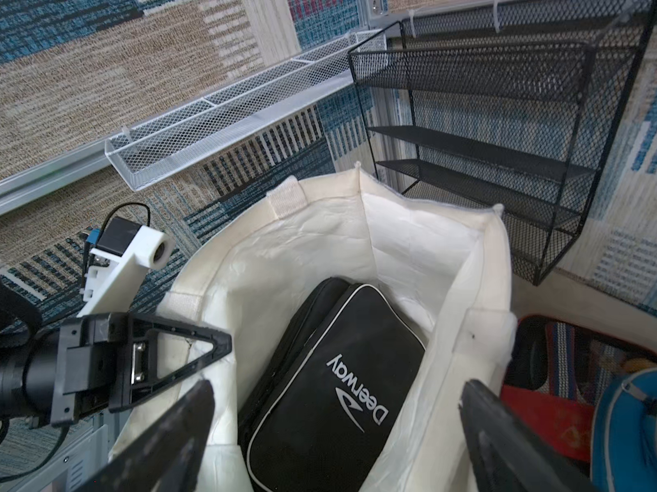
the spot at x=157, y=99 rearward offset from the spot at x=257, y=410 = 3.0 in
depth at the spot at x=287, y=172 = 22.8 in
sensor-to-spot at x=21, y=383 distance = 7.9 in
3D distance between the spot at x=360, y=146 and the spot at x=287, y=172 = 7.7 in
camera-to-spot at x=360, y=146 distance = 25.8 in
